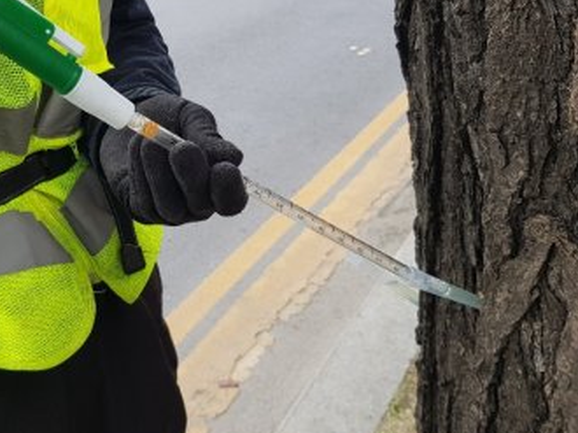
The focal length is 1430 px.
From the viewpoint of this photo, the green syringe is 97.1 centimeters away.
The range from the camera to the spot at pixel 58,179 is 109.6 centimeters.
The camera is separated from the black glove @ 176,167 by 100.6 centimeters.
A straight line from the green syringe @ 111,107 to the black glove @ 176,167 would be 6.9 centimeters long.
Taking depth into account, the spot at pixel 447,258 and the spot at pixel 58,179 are 30.0 centimeters apart.
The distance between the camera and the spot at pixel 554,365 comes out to 98.4 centimeters.
